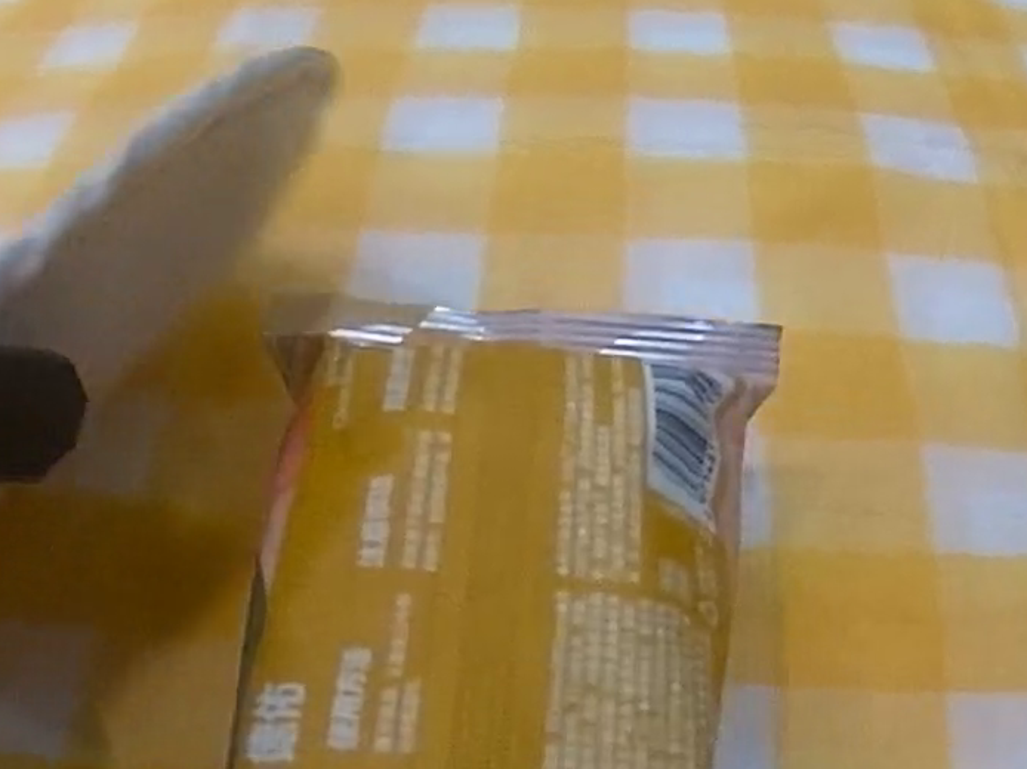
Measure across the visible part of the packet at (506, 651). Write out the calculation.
Actual size ≈ 5.6 cm
Endpoints: (253, 624), (722, 675)
Size in pixels = √((722 − 253)² + (675 − 624)²) = 472 px
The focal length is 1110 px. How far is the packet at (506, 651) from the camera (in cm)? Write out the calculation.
Depth = focal length × actual size ÷ size in pixels = 1110 × 5.6 ÷ 472 = 13.2 cm
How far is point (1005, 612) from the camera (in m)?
0.189
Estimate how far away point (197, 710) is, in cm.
19.1
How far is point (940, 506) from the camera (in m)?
0.202
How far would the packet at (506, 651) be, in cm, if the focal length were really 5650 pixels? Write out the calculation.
Depth = focal length × actual size ÷ size in pixels = 5650 × 5.6 ÷ 472 = 67.0 cm
